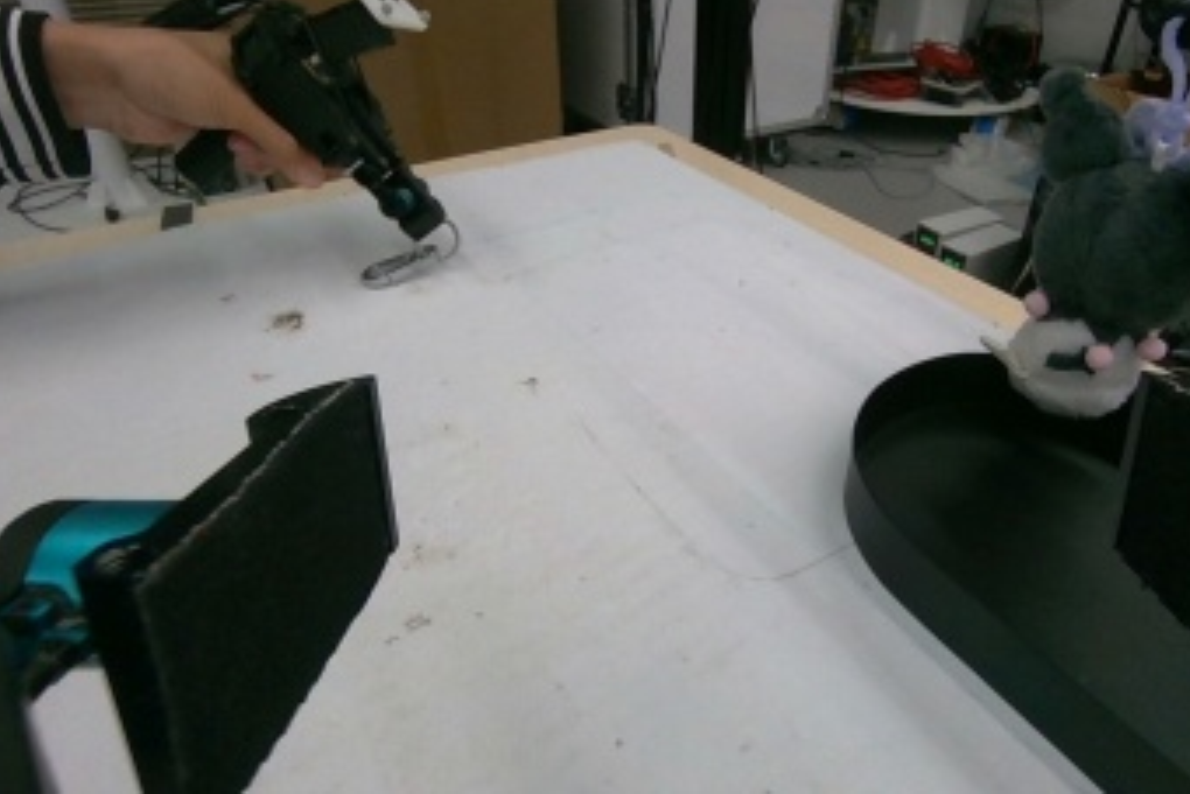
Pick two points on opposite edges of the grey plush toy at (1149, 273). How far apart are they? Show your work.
Physical size ≈ 9.6 cm
Endpoints: (1117, 405), (1181, 147)
Apparent size = √((1181 − 1117)² + (405 − 147)²) = 266 px
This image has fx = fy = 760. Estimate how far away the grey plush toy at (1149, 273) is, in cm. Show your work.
Depth = focal length × physical size ÷ apparent size = 760 × 9.6 ÷ 266 = 27.4 cm
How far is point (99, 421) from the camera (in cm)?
35.2
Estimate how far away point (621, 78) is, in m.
2.24
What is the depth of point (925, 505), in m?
0.31
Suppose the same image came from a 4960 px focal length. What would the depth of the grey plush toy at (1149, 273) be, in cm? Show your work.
Depth = focal length × physical size ÷ apparent size = 4960 × 9.6 ÷ 266 = 179.0 cm
